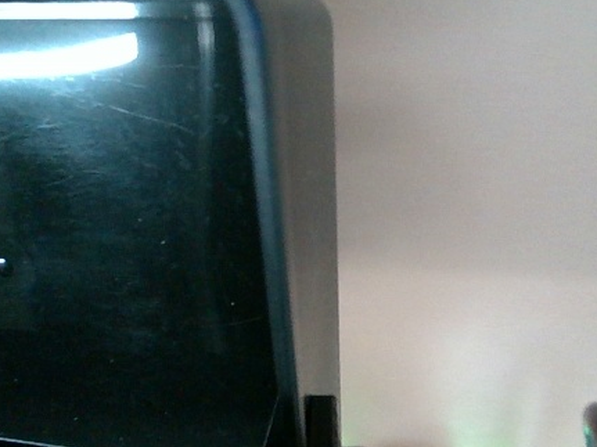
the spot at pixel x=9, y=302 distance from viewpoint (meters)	0.27
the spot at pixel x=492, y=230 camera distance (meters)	0.44
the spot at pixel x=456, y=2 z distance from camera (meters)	0.34
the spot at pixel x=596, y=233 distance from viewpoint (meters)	0.42
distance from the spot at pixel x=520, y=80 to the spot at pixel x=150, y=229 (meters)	0.27
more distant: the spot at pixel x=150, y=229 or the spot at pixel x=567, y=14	spot at pixel x=567, y=14
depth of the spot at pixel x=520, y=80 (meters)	0.36
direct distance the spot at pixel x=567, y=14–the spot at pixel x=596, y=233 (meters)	0.18
